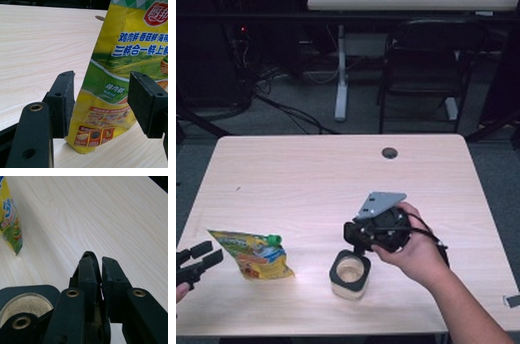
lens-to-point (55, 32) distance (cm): 42.0
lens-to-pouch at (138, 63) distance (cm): 11.5
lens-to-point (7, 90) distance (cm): 24.4
